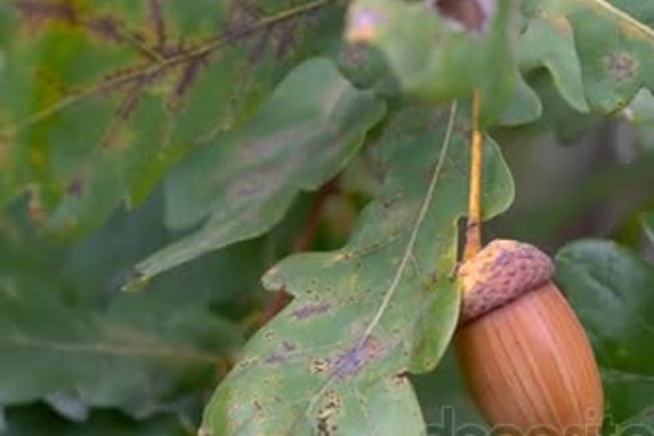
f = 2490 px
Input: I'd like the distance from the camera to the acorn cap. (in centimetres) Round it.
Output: 33
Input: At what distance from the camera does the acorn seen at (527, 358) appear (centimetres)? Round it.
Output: 33
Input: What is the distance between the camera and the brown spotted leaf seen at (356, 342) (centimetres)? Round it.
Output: 32
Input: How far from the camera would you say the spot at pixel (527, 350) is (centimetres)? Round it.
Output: 33
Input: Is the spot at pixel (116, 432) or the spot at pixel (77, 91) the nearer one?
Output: spot at pixel (77, 91)
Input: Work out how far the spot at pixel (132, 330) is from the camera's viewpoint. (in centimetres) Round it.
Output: 40
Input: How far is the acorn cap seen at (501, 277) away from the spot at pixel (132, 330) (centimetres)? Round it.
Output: 10
